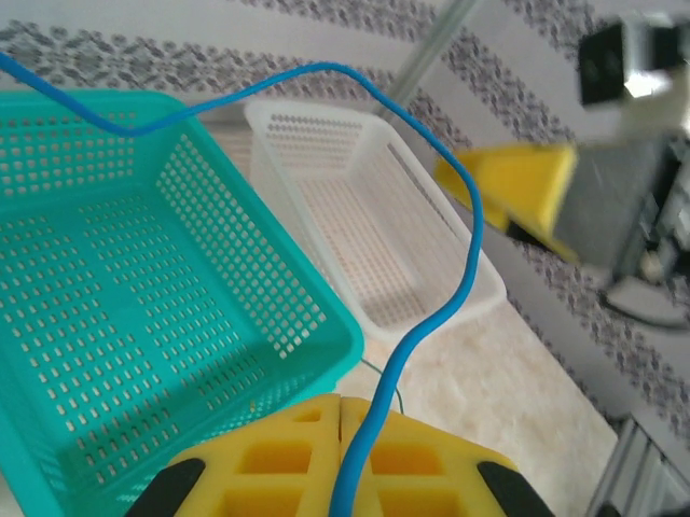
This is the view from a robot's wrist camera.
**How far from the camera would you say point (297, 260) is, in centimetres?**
approx. 40 centimetres

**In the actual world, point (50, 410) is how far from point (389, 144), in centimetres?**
approx. 55 centimetres

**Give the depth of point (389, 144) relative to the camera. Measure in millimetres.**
approx. 671 millimetres

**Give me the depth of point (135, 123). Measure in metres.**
approx. 0.44 metres

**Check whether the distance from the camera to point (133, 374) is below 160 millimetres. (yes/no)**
no

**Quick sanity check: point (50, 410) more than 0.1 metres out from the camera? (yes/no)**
yes

